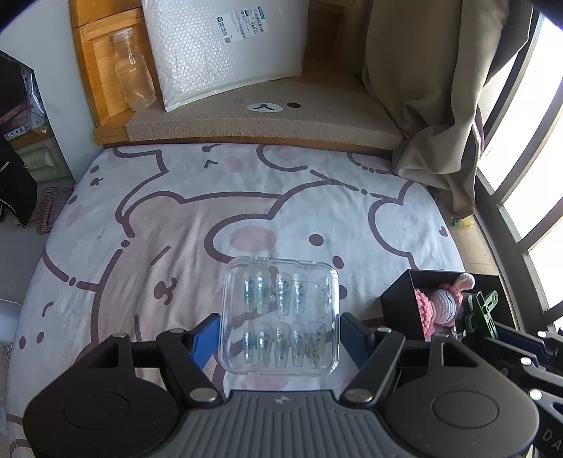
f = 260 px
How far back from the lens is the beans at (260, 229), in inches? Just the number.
not in view
The beige cushion ledge at (267, 120) and point (252, 186): distance, in inches? Just the number.
5
What is the distance between the camera and the beige curtain, in inches? Just the number.
16
